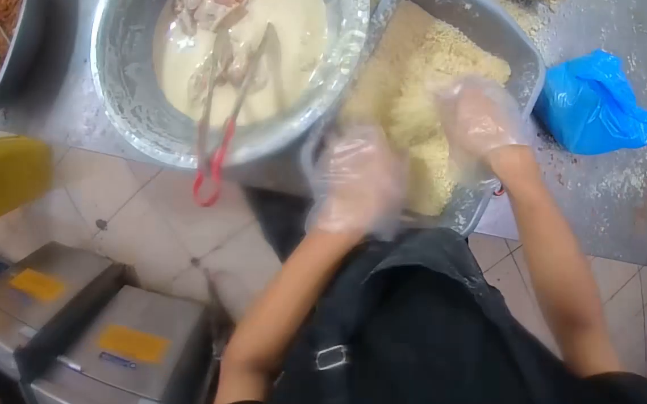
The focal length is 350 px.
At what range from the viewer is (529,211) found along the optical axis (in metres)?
0.31

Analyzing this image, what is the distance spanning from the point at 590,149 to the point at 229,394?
0.64m

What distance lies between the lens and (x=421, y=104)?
44.8 centimetres

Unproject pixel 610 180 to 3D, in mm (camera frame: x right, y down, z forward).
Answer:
(600, -51, 555)

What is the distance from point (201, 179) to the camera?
0.39 metres

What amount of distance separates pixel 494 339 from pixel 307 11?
1.624 ft

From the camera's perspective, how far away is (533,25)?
0.49m

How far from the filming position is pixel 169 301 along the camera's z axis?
4.371ft

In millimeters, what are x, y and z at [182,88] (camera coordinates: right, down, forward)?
(-235, -180, 513)

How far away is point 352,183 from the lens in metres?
0.37

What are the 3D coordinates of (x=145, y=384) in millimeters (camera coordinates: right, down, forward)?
(-577, 540, 867)

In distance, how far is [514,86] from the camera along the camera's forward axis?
0.46m

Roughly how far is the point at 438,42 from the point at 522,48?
0.440ft

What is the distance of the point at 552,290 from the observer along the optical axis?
12.16 inches

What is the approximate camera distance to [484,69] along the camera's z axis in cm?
47.9

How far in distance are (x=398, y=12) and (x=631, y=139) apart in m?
0.42
